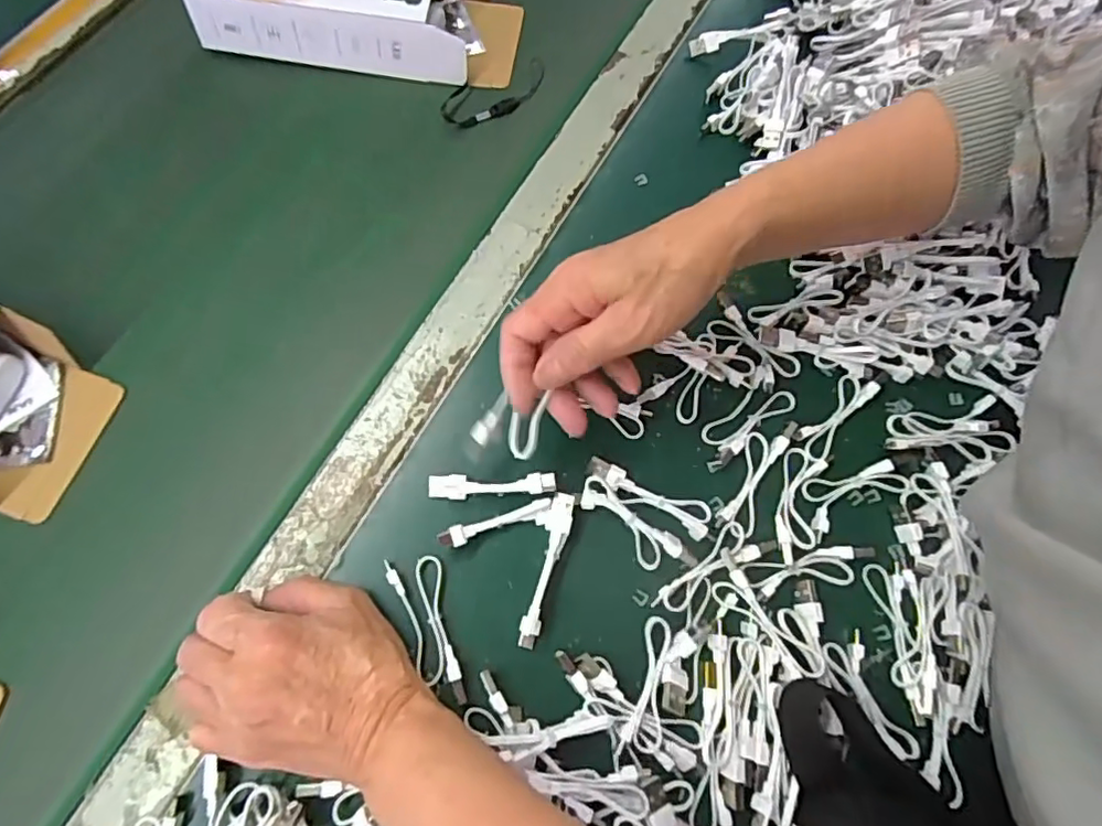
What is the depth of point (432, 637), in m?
0.340
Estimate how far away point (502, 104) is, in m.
0.504
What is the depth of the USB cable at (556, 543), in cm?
35.4
